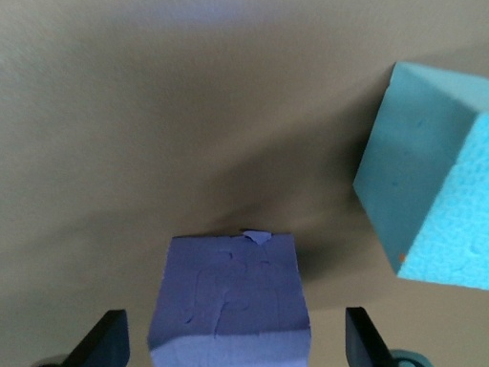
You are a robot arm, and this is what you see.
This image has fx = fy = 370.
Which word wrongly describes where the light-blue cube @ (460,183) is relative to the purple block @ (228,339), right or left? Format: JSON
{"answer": "left"}
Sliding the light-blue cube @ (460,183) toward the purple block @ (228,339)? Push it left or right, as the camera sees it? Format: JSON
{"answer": "left"}
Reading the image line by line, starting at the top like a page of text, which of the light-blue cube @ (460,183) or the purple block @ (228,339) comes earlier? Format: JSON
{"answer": "the light-blue cube"}
